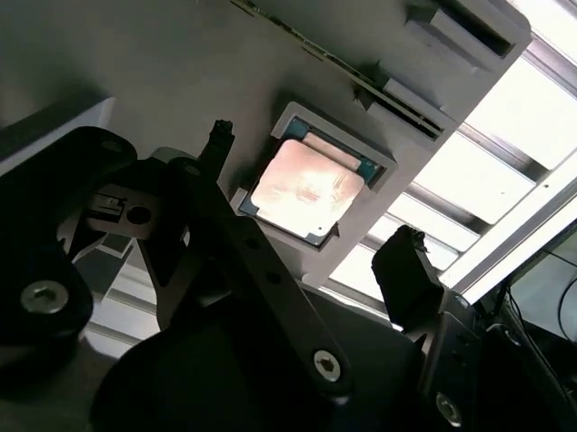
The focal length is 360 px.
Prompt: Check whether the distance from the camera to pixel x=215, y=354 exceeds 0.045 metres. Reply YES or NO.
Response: YES

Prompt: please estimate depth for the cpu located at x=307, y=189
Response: 0.168 metres

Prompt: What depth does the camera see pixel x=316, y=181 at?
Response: 0.166 metres

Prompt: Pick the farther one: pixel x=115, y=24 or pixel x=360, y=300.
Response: Pixel x=360, y=300

